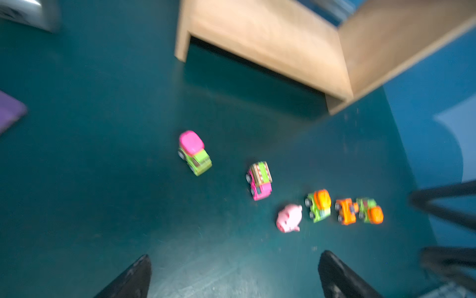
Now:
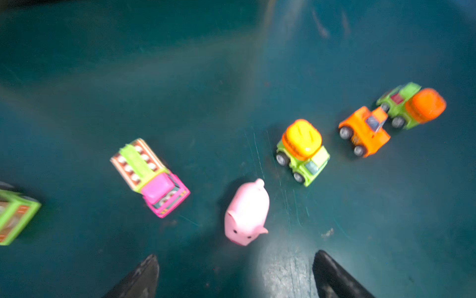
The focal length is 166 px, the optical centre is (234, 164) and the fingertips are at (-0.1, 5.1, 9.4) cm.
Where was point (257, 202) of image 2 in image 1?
[297, 215]
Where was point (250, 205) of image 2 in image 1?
[294, 215]
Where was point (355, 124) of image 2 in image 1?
[344, 204]
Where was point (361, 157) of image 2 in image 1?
[340, 222]
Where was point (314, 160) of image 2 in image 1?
[324, 211]
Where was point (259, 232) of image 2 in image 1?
[296, 229]
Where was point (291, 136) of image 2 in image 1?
[319, 195]
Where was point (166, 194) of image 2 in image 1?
[266, 191]
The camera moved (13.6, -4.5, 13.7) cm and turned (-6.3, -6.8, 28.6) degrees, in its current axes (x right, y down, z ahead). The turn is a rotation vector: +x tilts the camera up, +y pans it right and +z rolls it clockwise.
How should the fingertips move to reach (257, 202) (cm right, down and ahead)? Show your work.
Match in image 1: (297, 215)
Lens distortion: small
With the camera's turn undone = (297, 215) rotated by (6.3, 6.8, -28.6) degrees = (332, 156)
Shift in x = 332 - 257 = 75 px
Pixels from centre = 332 - 234 = 98 px
Depth = (focal length * move right - pixels from centre * move ahead) / shift = (166 * 13.6 - 98 * 13.7) / 75 = (2257.6 - 1342.6) / 75 = 915 / 75 = 12.2 cm
Right of the camera ≈ 1.8 cm
Down from the camera ≈ 2.5 cm
From the fingertips = (right, down, depth) - fingertips = (1.8, 2.5, 12.2) - (-0.1, 5.1, 9.4) = (1.9, -2.6, 2.8) cm
Is that point where the fingertips would close? no
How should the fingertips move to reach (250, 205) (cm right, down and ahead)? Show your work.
Match in image 1: (294, 215)
Lens distortion: small
With the camera's turn undone = (294, 215) rotated by (6.3, 6.8, -28.6) degrees = (329, 158)
Shift in x = 329 - 250 = 79 px
Pixels from centre = 329 - 234 = 95 px
Depth = (focal length * move right - pixels from centre * move ahead) / shift = (166 * 13.6 - 95 * 13.7) / 79 = (2257.6 - 1301.5) / 79 = 956.1 / 79 = 12.1 cm
Right of the camera ≈ 1.2 cm
Down from the camera ≈ 2.8 cm
From the fingertips = (right, down, depth) - fingertips = (1.2, 2.8, 12.1) - (-0.1, 5.1, 9.4) = (1.3, -2.3, 2.7) cm
Is that point where the fingertips would close? no
